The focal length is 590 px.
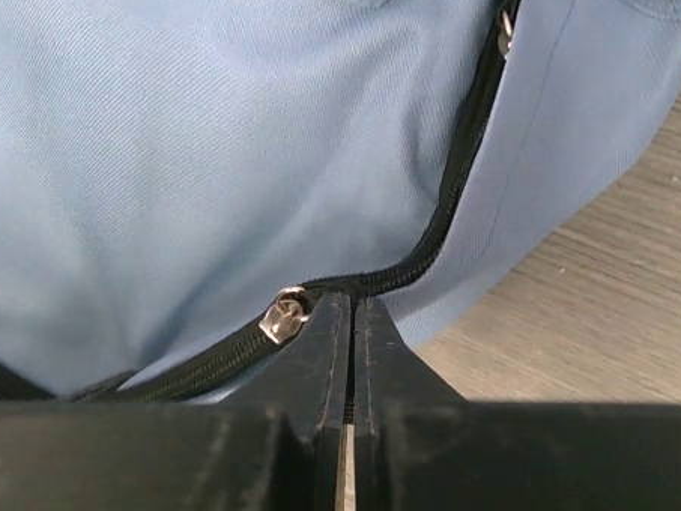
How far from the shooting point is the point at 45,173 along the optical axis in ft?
0.732

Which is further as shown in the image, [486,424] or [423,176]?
[423,176]

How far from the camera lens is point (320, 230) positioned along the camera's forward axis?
19.3 cm

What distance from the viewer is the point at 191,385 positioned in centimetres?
18.4

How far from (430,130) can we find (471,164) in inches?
0.69

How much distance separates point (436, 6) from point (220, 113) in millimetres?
75

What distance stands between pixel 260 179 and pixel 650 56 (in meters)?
0.122

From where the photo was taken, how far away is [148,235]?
0.700 ft

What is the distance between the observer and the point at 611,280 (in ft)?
0.667

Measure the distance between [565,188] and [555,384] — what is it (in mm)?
81

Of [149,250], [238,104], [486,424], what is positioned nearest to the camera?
[486,424]

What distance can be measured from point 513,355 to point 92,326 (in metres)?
0.165

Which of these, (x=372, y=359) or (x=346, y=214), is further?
(x=346, y=214)

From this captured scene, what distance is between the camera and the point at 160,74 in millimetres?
194

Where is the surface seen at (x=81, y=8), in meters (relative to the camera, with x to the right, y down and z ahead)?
(-0.088, -0.085, 0.200)

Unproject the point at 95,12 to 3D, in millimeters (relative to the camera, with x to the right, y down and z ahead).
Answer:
(-83, -82, 199)

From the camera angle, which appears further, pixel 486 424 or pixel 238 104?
pixel 238 104

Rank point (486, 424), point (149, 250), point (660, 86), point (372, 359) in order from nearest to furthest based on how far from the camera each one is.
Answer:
1. point (486, 424)
2. point (372, 359)
3. point (660, 86)
4. point (149, 250)

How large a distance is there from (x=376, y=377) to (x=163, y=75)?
14.5 cm

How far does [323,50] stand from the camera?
0.577 ft

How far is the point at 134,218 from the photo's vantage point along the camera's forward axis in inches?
8.41

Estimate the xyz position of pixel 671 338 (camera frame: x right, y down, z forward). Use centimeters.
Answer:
(11.3, 2.9, 19.7)

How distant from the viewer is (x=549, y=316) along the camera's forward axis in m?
0.214
